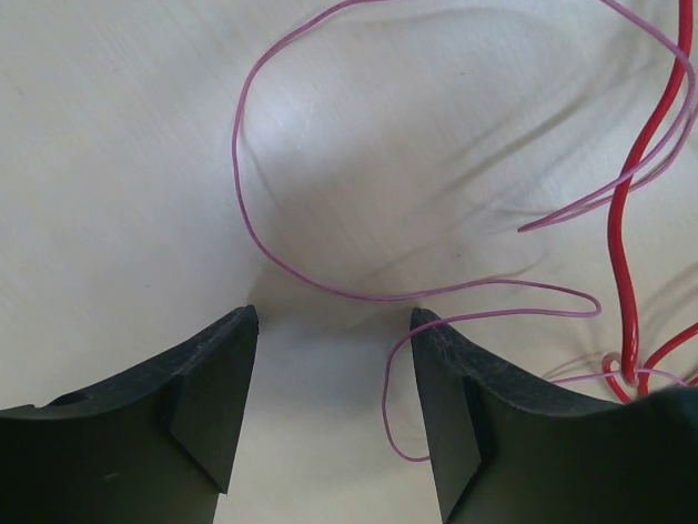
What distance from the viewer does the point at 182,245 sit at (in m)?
0.14

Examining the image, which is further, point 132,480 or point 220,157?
point 220,157

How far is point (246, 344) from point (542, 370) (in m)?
0.10

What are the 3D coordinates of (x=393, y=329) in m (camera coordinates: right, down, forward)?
(0.016, 0.024, 0.153)

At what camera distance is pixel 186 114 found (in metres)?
0.13

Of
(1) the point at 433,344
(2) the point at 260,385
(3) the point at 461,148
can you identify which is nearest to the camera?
(1) the point at 433,344

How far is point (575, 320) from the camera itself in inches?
5.87

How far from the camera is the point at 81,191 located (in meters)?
0.14

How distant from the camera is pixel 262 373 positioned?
0.528 ft

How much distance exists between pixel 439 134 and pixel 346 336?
0.244ft

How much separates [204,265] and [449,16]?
0.11m

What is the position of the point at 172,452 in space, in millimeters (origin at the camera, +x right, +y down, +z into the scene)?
(-33, 35, 80)

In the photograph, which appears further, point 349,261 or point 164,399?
point 349,261

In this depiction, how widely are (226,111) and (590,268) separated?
12.6 cm

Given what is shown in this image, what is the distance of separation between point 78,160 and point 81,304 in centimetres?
5.1

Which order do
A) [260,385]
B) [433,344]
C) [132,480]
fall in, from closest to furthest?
1. [132,480]
2. [433,344]
3. [260,385]

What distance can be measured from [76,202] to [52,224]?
0.01 meters

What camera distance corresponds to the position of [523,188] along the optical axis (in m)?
0.14

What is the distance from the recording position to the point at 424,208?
138 millimetres

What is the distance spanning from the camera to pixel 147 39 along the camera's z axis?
0.12 m

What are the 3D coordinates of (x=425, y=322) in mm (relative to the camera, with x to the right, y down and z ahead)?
(23, 18, 128)

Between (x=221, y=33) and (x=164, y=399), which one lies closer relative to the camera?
(x=164, y=399)

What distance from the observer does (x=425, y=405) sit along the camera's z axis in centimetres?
12.1
